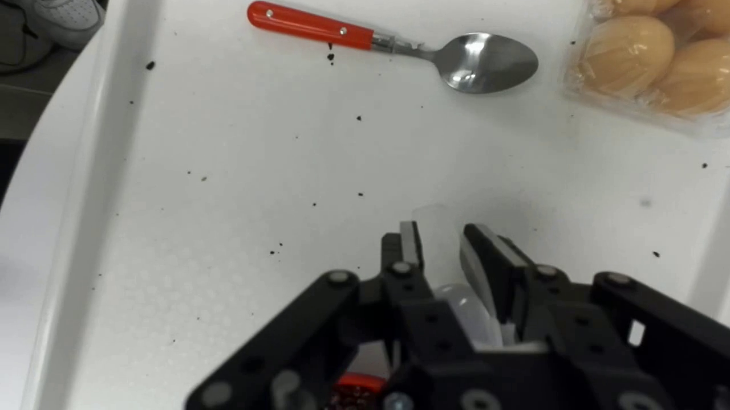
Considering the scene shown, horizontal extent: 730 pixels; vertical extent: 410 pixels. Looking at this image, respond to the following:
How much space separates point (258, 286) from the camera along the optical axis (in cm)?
31.1

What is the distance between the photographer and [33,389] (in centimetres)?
29.8

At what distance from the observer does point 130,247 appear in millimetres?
307

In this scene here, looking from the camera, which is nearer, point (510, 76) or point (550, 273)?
point (550, 273)

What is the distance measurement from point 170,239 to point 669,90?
1.093 feet

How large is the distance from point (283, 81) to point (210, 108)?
0.181 feet

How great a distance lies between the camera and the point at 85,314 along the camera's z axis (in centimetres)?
31.0

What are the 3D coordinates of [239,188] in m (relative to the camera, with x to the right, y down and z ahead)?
(-0.090, -0.012, 0.303)

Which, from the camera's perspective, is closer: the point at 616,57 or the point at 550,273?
the point at 550,273

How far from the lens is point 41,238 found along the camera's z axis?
1.015ft

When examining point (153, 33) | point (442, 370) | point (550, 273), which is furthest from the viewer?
point (153, 33)

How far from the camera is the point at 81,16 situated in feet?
2.306

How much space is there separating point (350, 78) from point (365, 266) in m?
0.137

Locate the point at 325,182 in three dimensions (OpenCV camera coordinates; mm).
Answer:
(-27, -17, 303)

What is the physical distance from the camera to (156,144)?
0.979 feet

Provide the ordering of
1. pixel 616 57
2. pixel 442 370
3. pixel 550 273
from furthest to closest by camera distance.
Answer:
pixel 616 57, pixel 550 273, pixel 442 370

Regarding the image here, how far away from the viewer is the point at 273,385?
86 millimetres

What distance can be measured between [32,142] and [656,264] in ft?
1.533

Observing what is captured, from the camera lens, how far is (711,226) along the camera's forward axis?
308 mm

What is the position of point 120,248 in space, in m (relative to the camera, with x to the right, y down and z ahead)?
(-0.178, 0.032, 0.307)

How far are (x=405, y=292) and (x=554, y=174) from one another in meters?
0.232

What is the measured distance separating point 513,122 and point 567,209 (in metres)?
0.076

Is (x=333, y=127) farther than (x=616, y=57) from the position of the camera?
Yes
